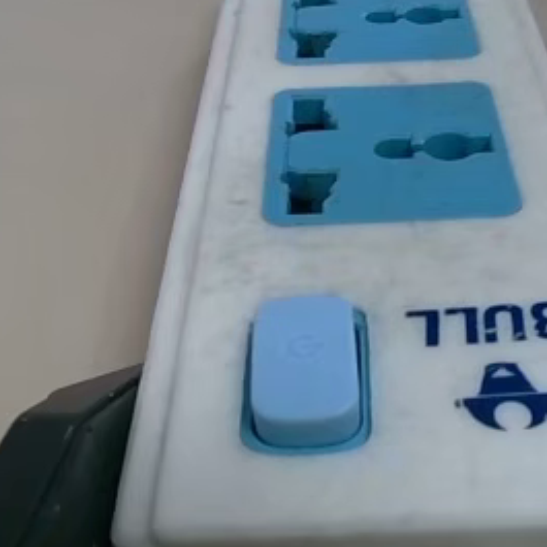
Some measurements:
**Question:** If the gripper were lined up over the power strip but meant to reach the blue switch, which way should it shift in the image, right or left?
a) left b) right
**Answer:** a

**Question:** If a grasp were aimed at the exact centre of this view, on which side of the gripper would the power strip be, right or left?
a) left b) right
**Answer:** b

